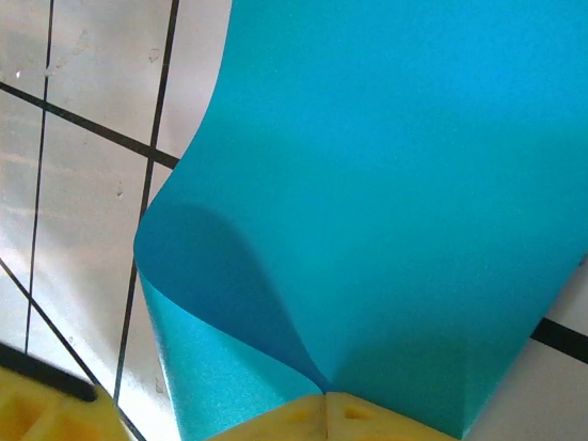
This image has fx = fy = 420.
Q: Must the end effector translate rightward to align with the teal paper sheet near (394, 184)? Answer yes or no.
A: Yes.
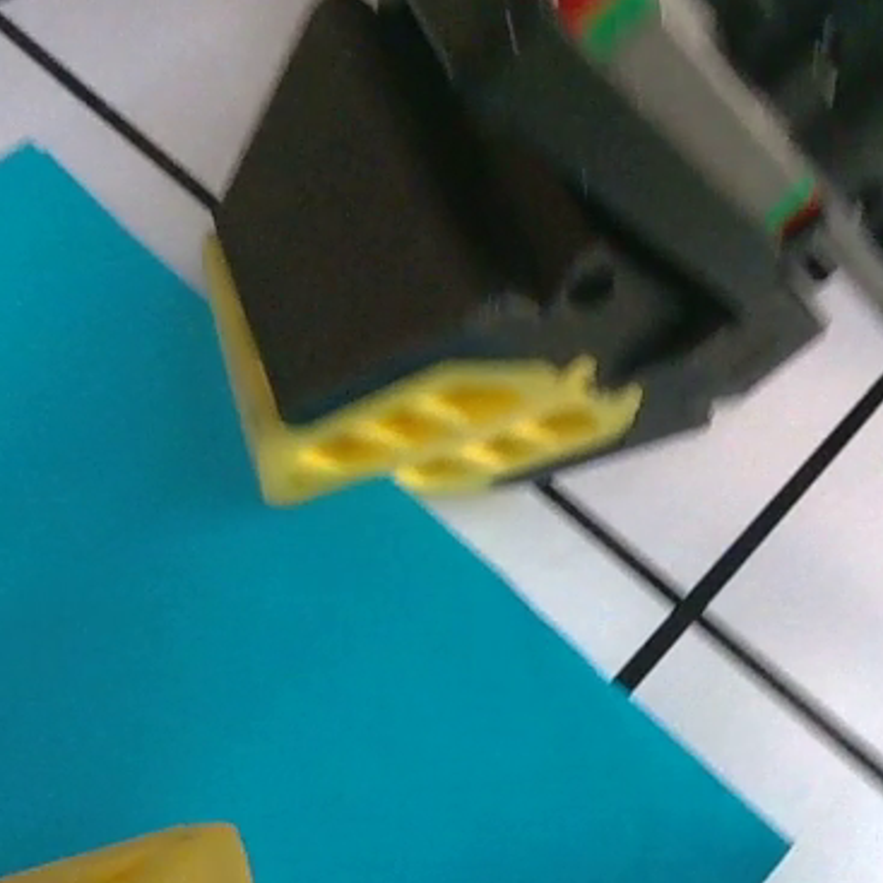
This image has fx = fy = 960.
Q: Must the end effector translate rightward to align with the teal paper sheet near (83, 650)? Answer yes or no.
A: No.
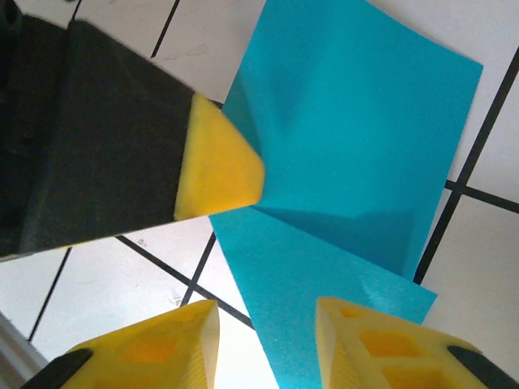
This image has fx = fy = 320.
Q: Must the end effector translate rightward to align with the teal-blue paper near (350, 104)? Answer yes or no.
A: Yes.
